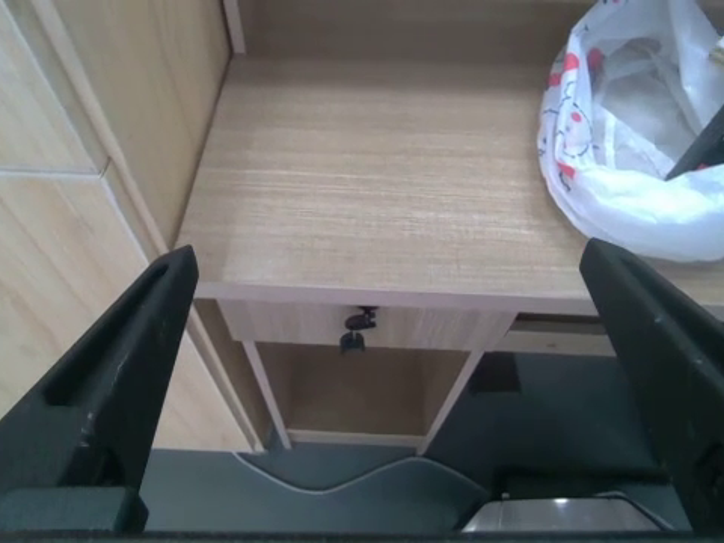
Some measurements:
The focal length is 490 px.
Need to know how much deeper the bag near <650, 128> is than the point at <125, 44>. Answer in centimeters. Just the number.

21.1

From this vantage point, how far off is the point at <269, 180>? Answer in centimeters. Just the number.

49.1

Which one is less deep in the scene, the point at <46, 110> or the point at <509, 358>?

point at <46, 110>

The point at <619, 385> to the bag near <650, 128>, how far? Answer in centimeters. Just the number.

80.0

Distance of the point at <380, 352> from the lens? Answer in centimeters. Just the number.

105.1

